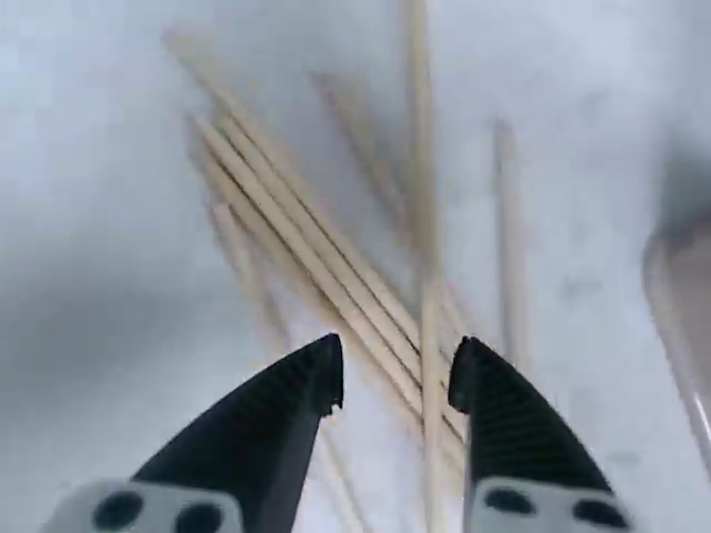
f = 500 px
Q: Who's farther from the camera here, the spot at pixel column 608, row 379 or the spot at pixel column 67, row 195? Use a full sentence.
A: Of the spot at pixel column 608, row 379 and the spot at pixel column 67, row 195, the camera is farther from the spot at pixel column 608, row 379.
Q: Who's farther from the camera here, the spot at pixel column 49, row 408 or the spot at pixel column 504, row 469? Use a full sentence.
A: Of the spot at pixel column 49, row 408 and the spot at pixel column 504, row 469, the camera is farther from the spot at pixel column 49, row 408.
Q: Who's farther from the camera here, the spot at pixel column 72, row 243 or the spot at pixel column 687, row 219? Use a full sentence.
A: Of the spot at pixel column 72, row 243 and the spot at pixel column 687, row 219, the camera is farther from the spot at pixel column 687, row 219.
Q: The loose chopsticks at column 312, row 244 — depth? Use a full sentence.
A: From the look of it, the loose chopsticks at column 312, row 244 are 16.3 centimetres from the camera.
Q: Along the viewing direction, how far away is the spot at pixel column 202, row 350? Use a full sentence.
A: The spot at pixel column 202, row 350 is at a depth of 15.8 centimetres.
